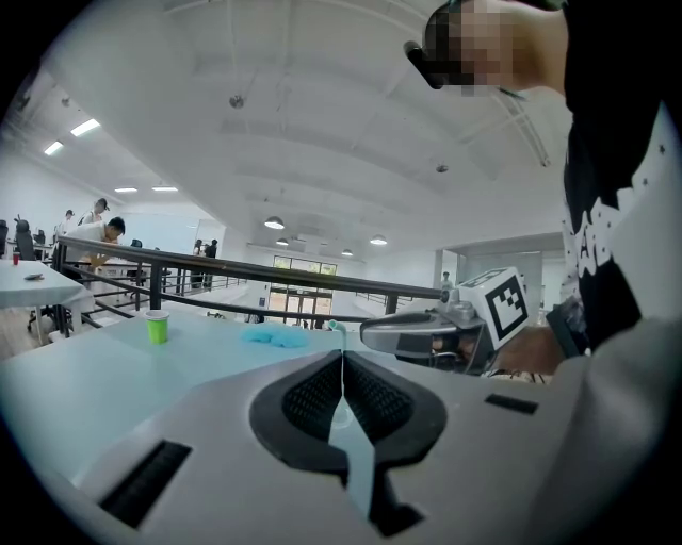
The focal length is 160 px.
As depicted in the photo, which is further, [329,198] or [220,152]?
[329,198]

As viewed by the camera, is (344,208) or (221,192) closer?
(221,192)

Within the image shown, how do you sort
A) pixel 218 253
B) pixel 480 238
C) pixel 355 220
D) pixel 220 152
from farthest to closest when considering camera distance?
pixel 355 220
pixel 218 253
pixel 480 238
pixel 220 152

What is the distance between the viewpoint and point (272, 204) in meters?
5.18

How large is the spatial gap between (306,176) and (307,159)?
2.212 feet

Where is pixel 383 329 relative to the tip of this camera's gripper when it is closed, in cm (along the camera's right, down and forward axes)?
(3.9, 1.2, 7.0)

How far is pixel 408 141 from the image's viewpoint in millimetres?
2509

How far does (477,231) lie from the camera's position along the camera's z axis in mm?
3270

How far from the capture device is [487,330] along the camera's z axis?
13.0cm

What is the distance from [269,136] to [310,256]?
4.36 meters

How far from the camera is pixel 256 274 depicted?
0.72m

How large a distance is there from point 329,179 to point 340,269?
352.8 cm

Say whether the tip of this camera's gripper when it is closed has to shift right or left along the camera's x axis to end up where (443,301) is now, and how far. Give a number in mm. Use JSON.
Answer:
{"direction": "right", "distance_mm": 128}

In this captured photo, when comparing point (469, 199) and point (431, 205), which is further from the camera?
point (431, 205)

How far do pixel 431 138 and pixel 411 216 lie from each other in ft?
10.21

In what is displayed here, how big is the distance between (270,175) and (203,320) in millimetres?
4689

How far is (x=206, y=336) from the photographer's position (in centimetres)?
47.4

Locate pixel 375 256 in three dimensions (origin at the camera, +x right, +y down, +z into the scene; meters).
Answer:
(1.451, -0.775, 7.026)

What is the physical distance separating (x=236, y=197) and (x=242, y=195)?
0.46m

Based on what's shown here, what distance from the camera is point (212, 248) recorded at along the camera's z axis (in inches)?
171.25

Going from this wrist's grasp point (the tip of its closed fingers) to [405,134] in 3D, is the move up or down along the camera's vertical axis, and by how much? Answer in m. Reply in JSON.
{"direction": "up", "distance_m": 2.676}

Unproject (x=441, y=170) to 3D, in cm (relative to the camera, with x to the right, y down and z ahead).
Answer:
(160.6, -167.3, 212.7)

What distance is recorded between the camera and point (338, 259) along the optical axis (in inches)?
260.03

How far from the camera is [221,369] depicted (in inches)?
13.09

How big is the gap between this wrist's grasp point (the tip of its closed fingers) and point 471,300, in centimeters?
14.7

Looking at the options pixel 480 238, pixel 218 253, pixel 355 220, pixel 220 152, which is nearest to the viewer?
pixel 220 152

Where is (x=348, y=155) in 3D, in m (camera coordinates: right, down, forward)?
(0.140, -2.666, 3.182)
